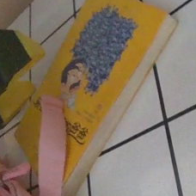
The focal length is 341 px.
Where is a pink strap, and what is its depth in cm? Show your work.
Position in the image: (51, 152)
Edges: (38, 158), (65, 158)
Apparent span = 65 - 38 = 27 px
True span: about 2.8 cm
Depth = focal length * true span / apparent span = 341 * 2.8 / 27 = 35.4 cm
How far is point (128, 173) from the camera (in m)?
0.30
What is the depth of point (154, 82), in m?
0.30
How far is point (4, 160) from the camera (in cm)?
45.6
